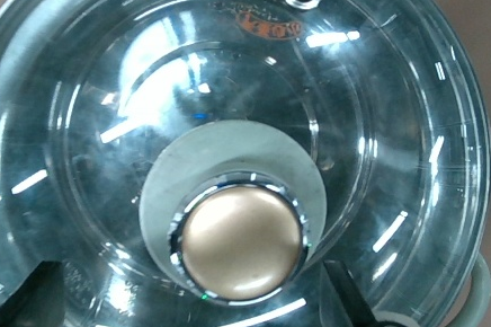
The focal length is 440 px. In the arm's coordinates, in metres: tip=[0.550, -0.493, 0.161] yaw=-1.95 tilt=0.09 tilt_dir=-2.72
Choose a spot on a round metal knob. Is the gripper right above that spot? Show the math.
Round metal knob: pixel (237, 241)
Going straight down, the gripper lands at: (193, 270)
Error right in the picture ~ 0.014 m
Error up in the picture ~ 0.024 m
Picture right, in the arm's axes = (cos(yaw), sin(yaw)) = (cos(-1.95), sin(-1.95)) = (-0.370, -0.929)
Picture up, in the arm's axes = (-sin(yaw), cos(yaw)) = (0.929, -0.370)
Move = error right * picture right + error up * picture up = 0.014 * (-0.370, -0.929) + 0.024 * (0.929, -0.370) = (0.017, -0.022) m
New position = tip + move = (0.550, -0.493) + (0.017, -0.022) = (0.567, -0.515) m
Distance to move = sqrt(0.017**2 + (-0.022)**2) = 0.028 m
Lined up (within 0.02 m)? 0.028 >= 0.02, so no
